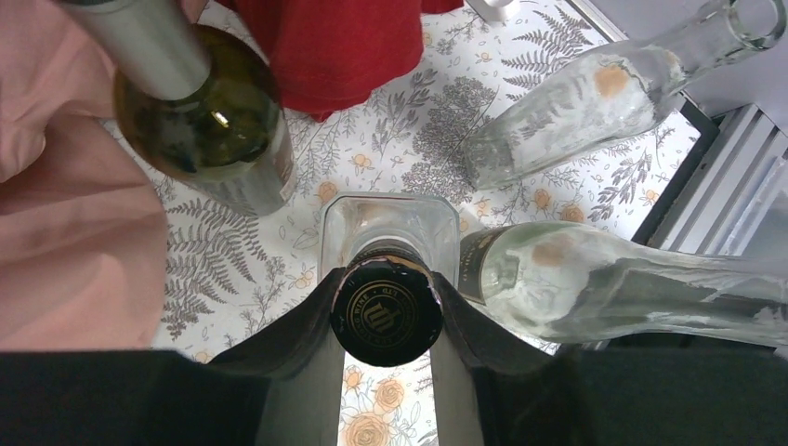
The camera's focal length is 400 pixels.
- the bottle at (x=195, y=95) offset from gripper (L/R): Left by 3.0 in.
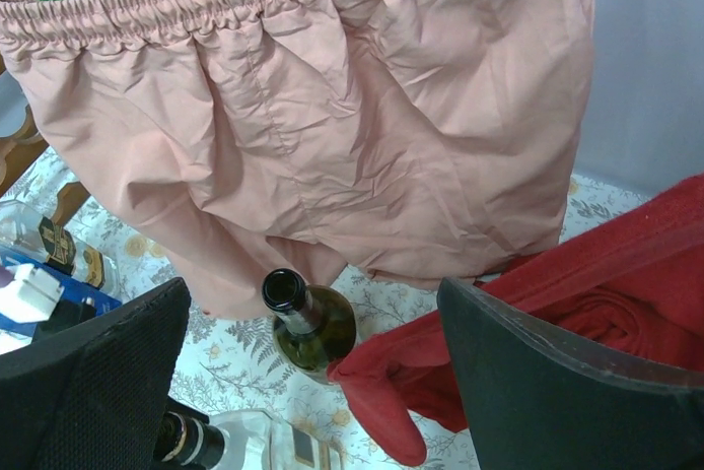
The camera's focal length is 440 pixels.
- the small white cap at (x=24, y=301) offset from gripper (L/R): Left by 4.3 in.
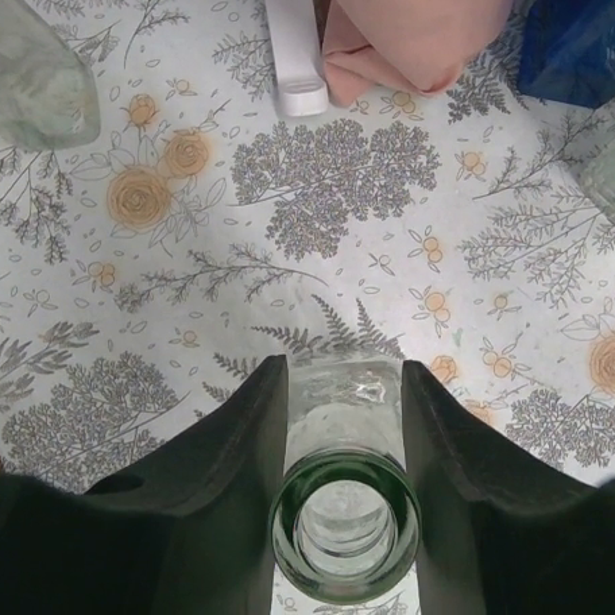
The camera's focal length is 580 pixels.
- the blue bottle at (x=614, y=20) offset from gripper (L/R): Right by 5.0 in.
